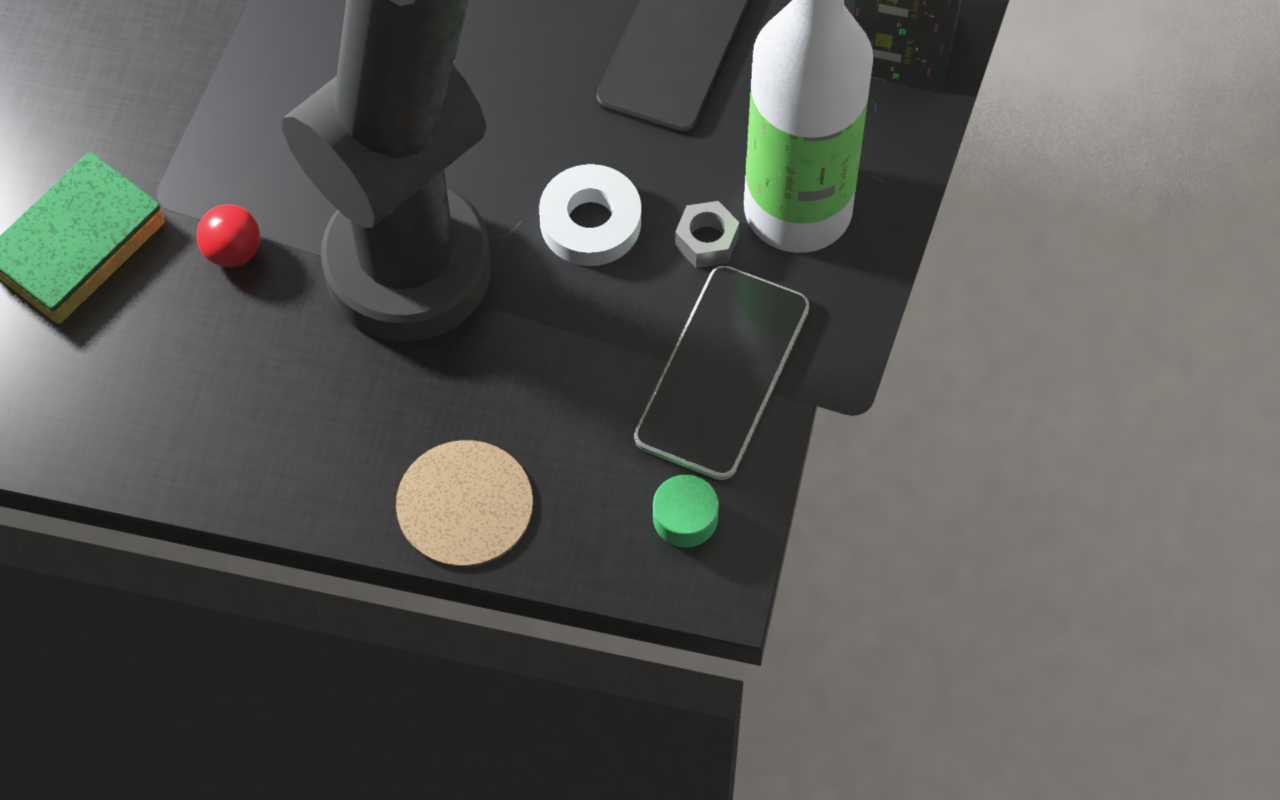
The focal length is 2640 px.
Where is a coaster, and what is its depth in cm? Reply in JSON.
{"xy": [464, 503], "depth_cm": 173.5}
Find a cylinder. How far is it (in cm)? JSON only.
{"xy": [685, 510], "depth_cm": 171.2}
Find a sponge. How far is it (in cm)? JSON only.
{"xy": [76, 237], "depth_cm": 180.1}
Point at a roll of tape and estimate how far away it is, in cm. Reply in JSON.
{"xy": [599, 238], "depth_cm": 180.6}
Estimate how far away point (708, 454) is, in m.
1.745
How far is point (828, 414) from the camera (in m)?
2.598
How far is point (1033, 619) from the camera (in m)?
2.501
